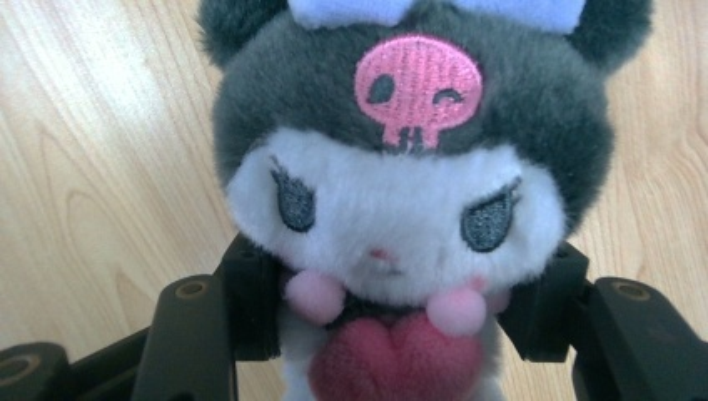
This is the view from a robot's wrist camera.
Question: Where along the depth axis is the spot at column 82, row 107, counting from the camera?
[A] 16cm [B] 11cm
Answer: [A]

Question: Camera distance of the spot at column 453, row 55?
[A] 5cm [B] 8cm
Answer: [A]

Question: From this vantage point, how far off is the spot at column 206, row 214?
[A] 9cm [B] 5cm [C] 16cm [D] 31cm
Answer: [C]

